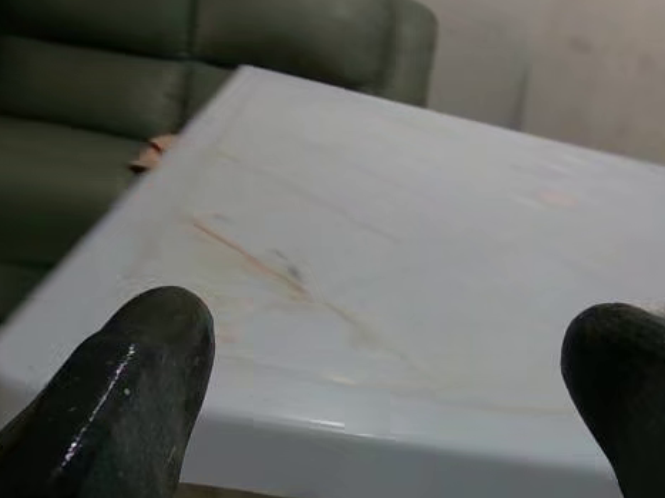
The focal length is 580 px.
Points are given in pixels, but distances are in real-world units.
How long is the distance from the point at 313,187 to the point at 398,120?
358 mm

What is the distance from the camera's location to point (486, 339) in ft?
1.012

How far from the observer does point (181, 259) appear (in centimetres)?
31.4

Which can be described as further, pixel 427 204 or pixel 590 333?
pixel 427 204

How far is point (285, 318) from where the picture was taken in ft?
0.934

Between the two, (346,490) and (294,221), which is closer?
(346,490)

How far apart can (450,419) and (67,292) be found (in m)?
0.180

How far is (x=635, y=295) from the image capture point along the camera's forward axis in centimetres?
41.2

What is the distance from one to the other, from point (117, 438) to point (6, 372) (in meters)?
0.169

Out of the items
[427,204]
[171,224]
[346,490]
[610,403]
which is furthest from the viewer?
[427,204]

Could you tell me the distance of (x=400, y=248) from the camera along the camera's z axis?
1.308 ft

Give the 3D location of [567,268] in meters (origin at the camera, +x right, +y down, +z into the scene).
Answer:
(0.181, 0.015, 0.434)

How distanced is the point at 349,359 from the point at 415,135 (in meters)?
0.528

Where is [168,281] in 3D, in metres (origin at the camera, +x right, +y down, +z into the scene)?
(-0.082, 0.016, 0.290)

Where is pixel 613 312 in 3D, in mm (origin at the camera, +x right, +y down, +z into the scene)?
(46, 10, 91)

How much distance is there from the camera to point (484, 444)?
230mm

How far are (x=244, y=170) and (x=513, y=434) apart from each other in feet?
1.030

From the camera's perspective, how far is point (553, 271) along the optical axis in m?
0.422

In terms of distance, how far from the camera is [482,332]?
0.316 metres

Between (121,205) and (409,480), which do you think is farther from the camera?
(121,205)

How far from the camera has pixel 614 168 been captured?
0.830 meters

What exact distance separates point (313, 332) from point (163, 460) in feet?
0.659

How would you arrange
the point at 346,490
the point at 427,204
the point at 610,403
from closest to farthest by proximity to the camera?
the point at 610,403, the point at 346,490, the point at 427,204
